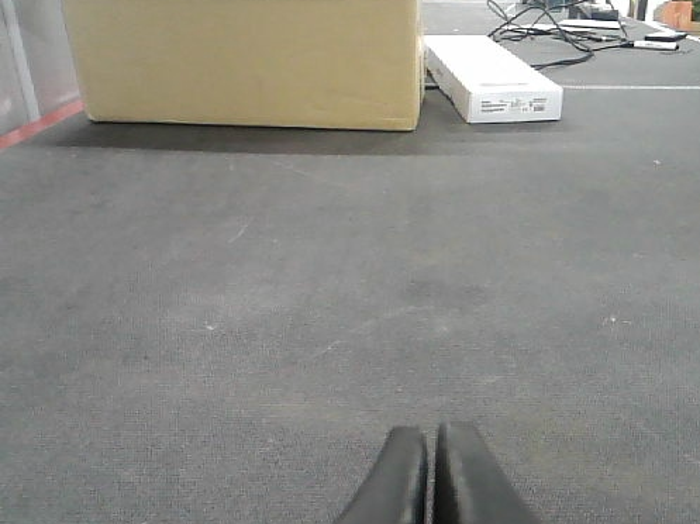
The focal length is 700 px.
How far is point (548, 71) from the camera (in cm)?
141.9
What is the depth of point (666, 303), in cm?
51.7
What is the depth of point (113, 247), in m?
0.60
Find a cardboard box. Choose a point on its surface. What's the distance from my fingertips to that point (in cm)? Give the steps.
Where the fingertips would meet: at (434, 471), depth ≈ 12.0 cm
Cardboard box: at (247, 54), depth ≈ 92.1 cm
Forward = object depth - fingertip depth = 92.1 - 12.0 = 80.1 cm
Right of the fingertips ≈ -24.4 cm
Down from the fingertips ≈ -35.0 cm
Distance = √(forward² + right² + down²) = √(80.1² + (-24.4)² + (-35.0)²) = 90.8 cm
